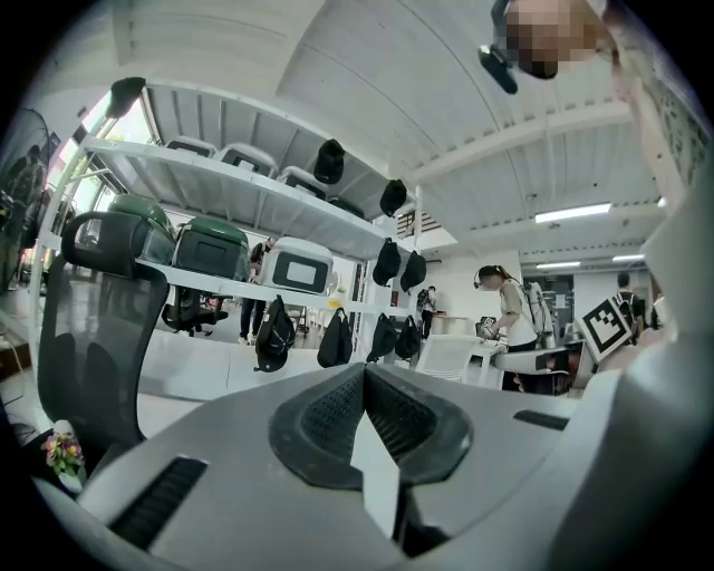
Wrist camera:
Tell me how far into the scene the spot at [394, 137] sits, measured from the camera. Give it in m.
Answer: 1.547
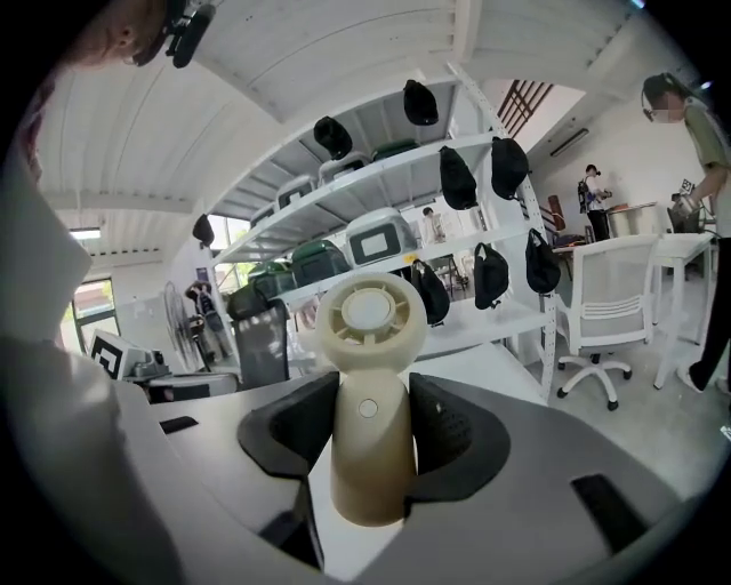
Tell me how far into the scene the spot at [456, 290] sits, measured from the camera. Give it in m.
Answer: 2.916
